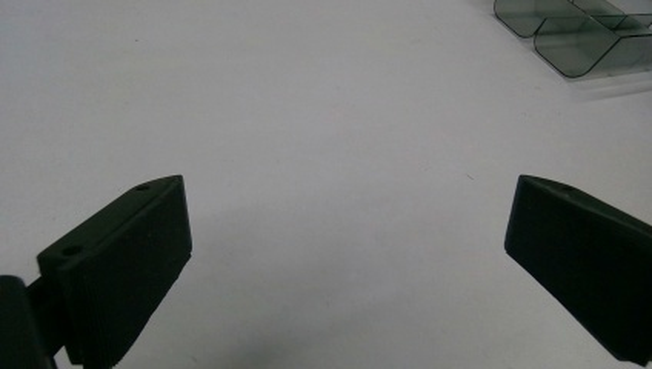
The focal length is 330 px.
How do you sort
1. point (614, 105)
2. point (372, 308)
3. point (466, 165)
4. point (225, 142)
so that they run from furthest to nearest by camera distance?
point (614, 105) > point (466, 165) > point (225, 142) > point (372, 308)

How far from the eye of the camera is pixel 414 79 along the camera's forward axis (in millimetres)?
245

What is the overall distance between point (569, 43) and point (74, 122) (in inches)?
15.08

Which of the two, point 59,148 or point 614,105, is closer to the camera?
point 59,148

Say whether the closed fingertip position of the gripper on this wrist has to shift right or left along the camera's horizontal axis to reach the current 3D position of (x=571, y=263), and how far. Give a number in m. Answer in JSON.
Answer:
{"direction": "right", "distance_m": 0.046}

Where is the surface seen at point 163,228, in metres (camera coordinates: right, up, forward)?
(-0.038, -0.010, 0.078)

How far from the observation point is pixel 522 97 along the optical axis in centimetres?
26.0

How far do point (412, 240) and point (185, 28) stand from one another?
0.671ft

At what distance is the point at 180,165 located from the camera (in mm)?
163

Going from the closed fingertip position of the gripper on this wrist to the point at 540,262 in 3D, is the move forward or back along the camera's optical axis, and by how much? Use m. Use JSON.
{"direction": "back", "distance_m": 0.027}

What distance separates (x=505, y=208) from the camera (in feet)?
0.614

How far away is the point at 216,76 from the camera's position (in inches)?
8.11

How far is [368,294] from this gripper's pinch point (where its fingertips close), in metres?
0.056

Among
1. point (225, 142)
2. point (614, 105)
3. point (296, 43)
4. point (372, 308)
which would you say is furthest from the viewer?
point (614, 105)

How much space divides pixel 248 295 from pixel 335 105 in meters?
0.128

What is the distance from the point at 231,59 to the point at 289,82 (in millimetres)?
42

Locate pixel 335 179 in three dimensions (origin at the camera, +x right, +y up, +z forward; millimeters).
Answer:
(5, 3, 176)

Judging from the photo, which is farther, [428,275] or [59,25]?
[59,25]

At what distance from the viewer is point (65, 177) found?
0.148 m

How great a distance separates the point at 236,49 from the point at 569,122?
0.252m

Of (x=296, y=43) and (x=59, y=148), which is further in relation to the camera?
(x=296, y=43)

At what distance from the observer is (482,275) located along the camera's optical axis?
6.26 inches

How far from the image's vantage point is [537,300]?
0.515ft

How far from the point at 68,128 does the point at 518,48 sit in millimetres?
354

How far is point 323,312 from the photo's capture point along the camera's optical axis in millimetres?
135

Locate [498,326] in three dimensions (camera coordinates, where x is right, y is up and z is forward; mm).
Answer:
(76, -62, 146)

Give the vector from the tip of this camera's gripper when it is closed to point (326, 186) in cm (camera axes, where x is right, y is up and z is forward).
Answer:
(-1.0, 0.1, 6.1)
